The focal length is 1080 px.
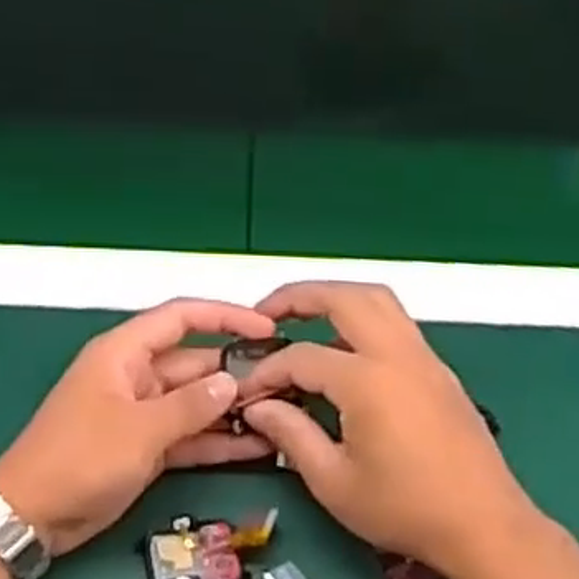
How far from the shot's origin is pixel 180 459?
511 mm

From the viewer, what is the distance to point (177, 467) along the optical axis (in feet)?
1.68

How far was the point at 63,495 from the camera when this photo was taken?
1.457 feet

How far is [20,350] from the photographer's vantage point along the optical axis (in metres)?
0.59

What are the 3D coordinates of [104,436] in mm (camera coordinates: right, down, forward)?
(-79, 63, 456)

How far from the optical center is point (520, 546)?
42.8 cm

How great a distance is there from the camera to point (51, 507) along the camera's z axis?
0.44 metres

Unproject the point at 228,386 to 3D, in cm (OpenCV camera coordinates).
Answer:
(-2.8, 4.4, 48.7)

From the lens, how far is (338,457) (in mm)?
454

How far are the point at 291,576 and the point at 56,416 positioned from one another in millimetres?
129

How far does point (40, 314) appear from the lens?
1.964 feet

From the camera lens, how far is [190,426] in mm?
474

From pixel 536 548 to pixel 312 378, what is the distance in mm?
114

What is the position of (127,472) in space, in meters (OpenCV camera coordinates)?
(-0.069, 0.078, 0.457)

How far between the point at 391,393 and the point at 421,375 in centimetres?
1.7

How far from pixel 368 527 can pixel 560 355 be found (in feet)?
0.64
